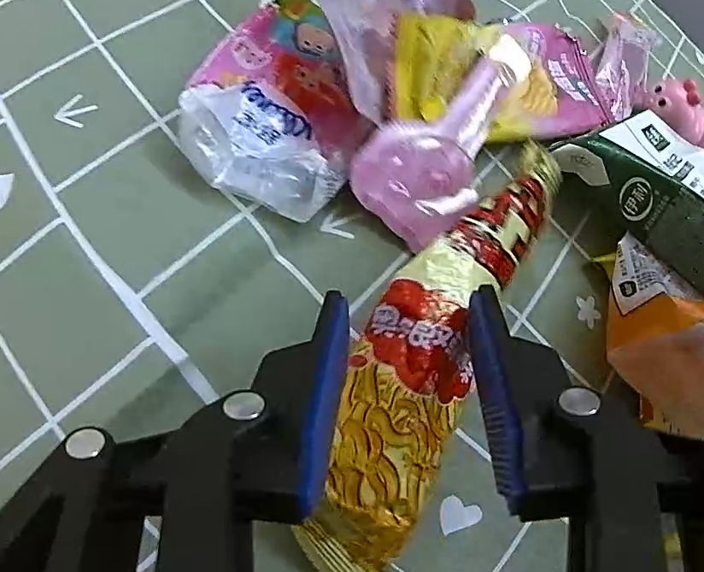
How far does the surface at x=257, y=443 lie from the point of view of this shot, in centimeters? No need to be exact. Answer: It's roughly 8 centimeters from the lens.
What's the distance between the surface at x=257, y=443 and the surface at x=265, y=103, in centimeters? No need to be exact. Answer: They're about 12 centimeters apart.
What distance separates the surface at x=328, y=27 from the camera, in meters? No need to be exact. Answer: Estimated at 0.18 meters.
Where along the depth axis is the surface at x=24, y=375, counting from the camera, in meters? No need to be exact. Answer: 0.13 meters from the camera.
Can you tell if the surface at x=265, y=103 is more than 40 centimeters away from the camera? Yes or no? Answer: no
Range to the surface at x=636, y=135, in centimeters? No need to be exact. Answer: Roughly 19 centimeters.
